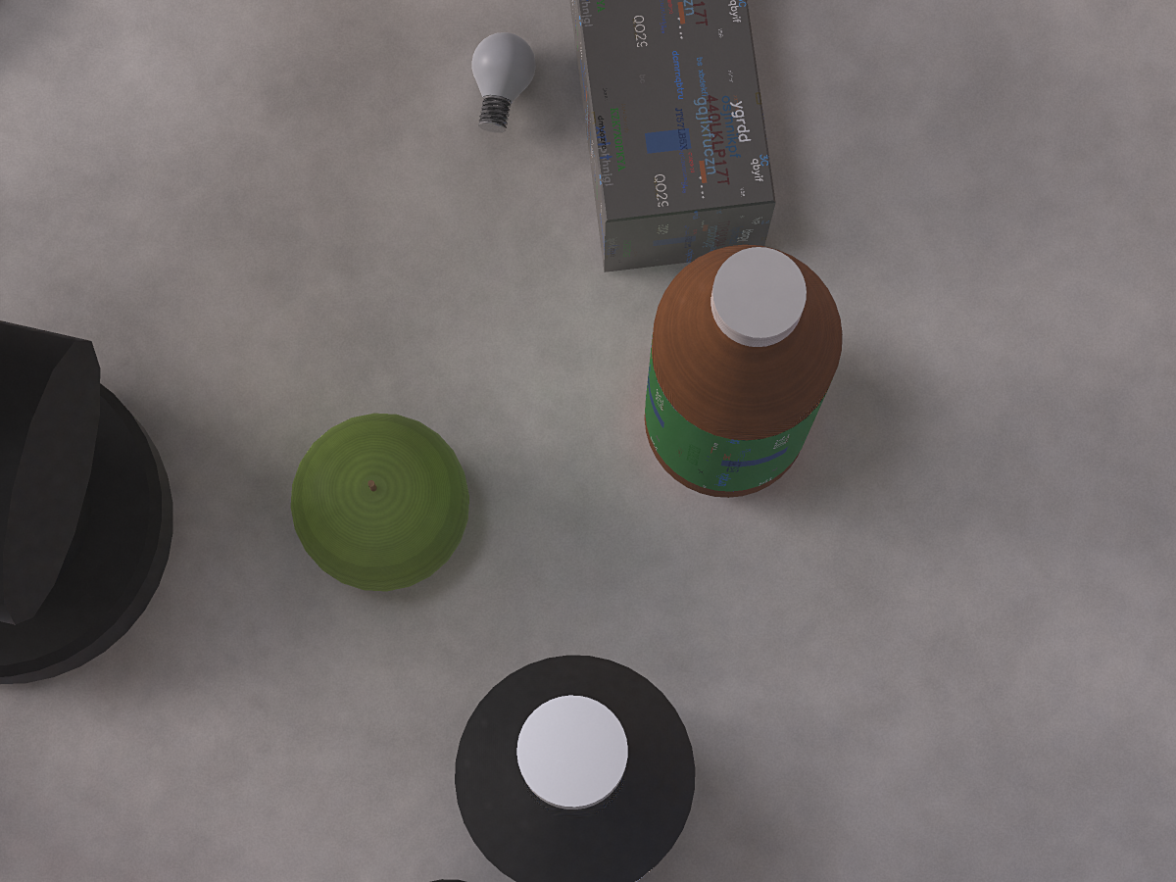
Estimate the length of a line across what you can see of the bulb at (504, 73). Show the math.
True size ≈ 3.9 cm
Opposite edges: (504, 32), (504, 131)
Size in the image = 131 - 32 = 99 px
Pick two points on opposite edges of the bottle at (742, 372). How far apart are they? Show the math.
True size ≈ 6.2 cm
Opposite edges: (653, 334), (819, 406)
Size in the image = √((819 - 653)² + (406 - 334)²) = 181 px
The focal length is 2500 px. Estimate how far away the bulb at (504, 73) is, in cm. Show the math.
Depth = focal length × true size / size in the image = 2500 × 3.9 / 99 = 98.5 cm
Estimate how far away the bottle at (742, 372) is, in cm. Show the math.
Depth = focal length × true size / size in the image = 2500 × 6.2 / 181 = 85.6 cm
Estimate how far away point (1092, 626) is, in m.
0.985
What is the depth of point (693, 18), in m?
0.954
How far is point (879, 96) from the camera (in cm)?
102.6
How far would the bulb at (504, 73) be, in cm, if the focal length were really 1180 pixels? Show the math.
Depth = focal length × true size / size in the image = 1180 × 3.9 / 99 = 46.5 cm
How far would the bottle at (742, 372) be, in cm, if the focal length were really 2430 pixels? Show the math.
Depth = focal length × true size / size in the image = 2430 × 6.2 / 181 = 83.2 cm
